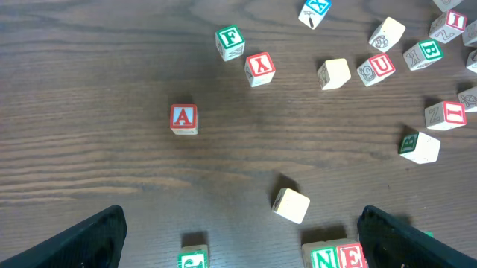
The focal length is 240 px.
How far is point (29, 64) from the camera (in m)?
0.316
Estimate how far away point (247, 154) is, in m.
0.312
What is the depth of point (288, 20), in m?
0.365
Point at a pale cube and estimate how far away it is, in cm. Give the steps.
Position in the image: (419, 148)
Edge pixels: (414, 162), (426, 135)
Apparent size = √((426 − 414)² + (162 − 135)²) = 30 px
Physical size ≈ 3.9 cm
Depth = focal length × physical size / apparent size = 240 × 3.9 / 30 = 31.2 cm
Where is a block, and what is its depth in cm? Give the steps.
Position in the image: (384, 38)
Edge pixels: (376, 28), (397, 41)
Apparent size = √((397 − 376)² + (41 − 28)²) = 25 px
Physical size ≈ 3.4 cm
Depth = focal length × physical size / apparent size = 240 × 3.4 / 25 = 32.6 cm
